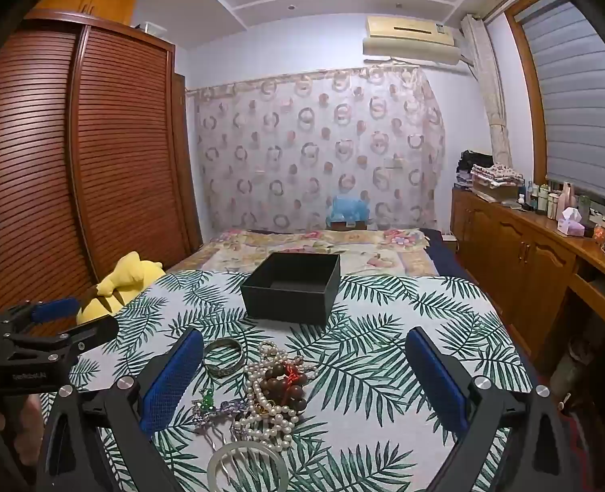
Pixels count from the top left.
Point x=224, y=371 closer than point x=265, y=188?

yes

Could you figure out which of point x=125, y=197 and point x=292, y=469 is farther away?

point x=125, y=197

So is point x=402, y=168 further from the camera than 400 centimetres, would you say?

no

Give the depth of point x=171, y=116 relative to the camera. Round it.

123 centimetres

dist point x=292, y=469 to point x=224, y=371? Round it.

15 centimetres

